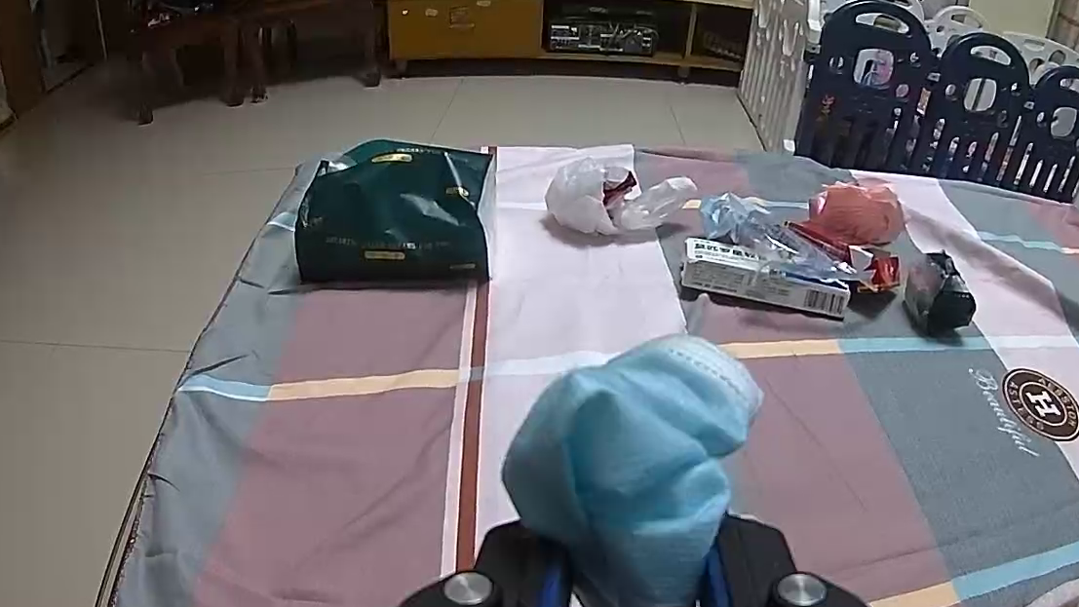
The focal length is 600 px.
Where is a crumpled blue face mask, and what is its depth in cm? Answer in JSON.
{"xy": [632, 458], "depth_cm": 8.7}
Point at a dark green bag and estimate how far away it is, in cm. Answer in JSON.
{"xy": [398, 214], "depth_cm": 41.8}
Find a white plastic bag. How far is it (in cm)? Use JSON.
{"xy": [593, 195], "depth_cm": 48.7}
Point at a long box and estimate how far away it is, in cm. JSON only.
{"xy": [763, 283], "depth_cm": 45.3}
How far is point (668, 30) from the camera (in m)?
2.199
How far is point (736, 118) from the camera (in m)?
2.095
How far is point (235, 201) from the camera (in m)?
1.472
